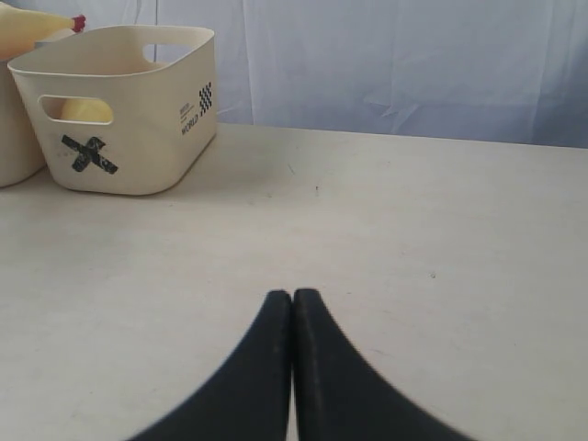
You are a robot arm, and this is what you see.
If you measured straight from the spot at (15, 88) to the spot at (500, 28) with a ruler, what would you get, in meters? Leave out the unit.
0.631
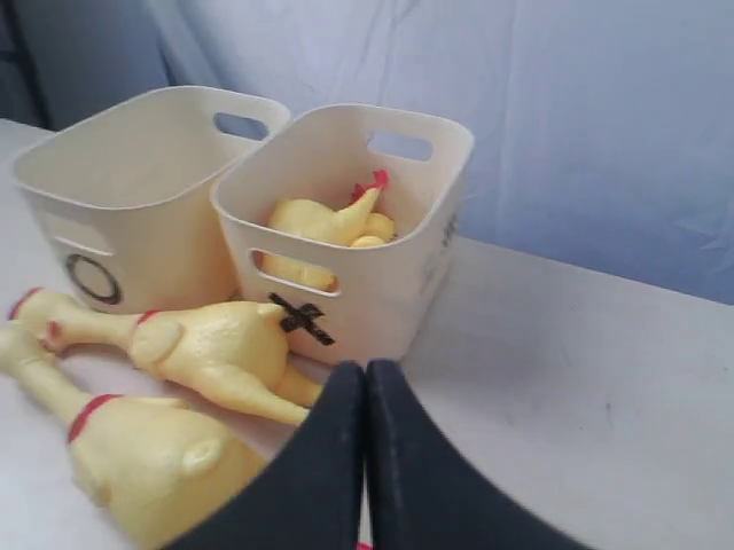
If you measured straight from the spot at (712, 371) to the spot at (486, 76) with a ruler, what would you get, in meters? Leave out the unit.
0.386
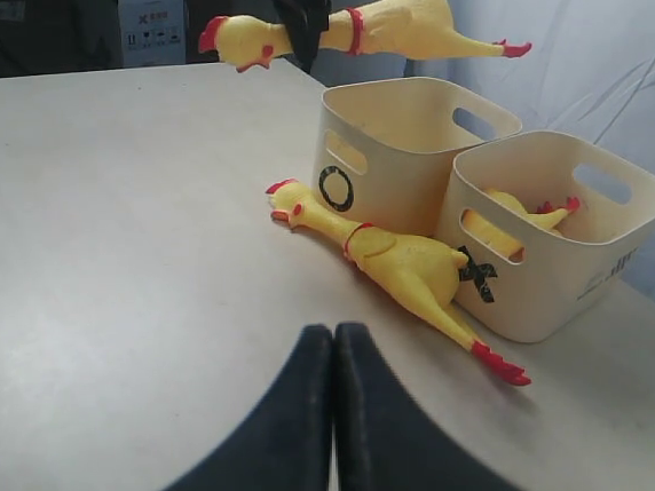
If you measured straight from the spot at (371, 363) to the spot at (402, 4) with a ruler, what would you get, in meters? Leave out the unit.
0.488
